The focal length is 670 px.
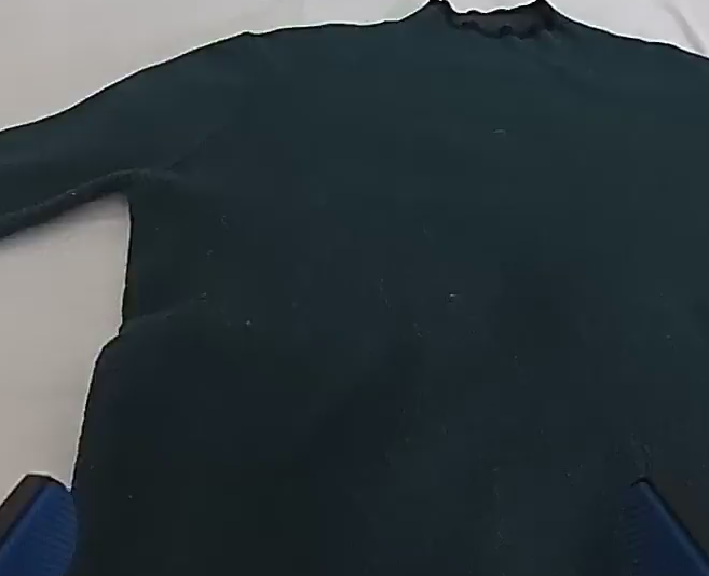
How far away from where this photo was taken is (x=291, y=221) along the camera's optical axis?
319 millimetres

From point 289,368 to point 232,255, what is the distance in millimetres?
69

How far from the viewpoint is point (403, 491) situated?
9.21 inches

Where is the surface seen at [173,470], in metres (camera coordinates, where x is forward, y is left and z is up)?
(0.237, 0.068, -0.070)

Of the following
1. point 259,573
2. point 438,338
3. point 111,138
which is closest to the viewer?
point 259,573

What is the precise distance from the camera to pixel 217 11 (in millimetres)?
522

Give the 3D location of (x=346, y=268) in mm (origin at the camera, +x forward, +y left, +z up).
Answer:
(301, 3, 9)

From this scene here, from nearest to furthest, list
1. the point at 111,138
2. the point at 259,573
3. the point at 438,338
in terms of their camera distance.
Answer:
1. the point at 259,573
2. the point at 438,338
3. the point at 111,138

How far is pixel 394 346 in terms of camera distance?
27.5 cm

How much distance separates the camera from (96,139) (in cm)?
37.6

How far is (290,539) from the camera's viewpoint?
22.1 centimetres

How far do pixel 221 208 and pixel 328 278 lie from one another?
0.071 metres

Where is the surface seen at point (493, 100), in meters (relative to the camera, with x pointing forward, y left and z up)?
(0.389, -0.086, 0.115)

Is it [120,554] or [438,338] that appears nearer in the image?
[120,554]

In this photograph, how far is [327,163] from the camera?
13.66 inches

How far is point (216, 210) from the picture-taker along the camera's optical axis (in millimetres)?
324

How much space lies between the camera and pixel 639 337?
275mm

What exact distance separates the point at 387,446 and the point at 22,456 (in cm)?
15.0

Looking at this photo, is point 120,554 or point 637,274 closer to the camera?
point 120,554

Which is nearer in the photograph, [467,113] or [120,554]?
[120,554]

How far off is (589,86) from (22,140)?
37.5 cm

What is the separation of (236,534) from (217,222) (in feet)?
0.514

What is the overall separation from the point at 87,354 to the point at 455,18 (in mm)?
361
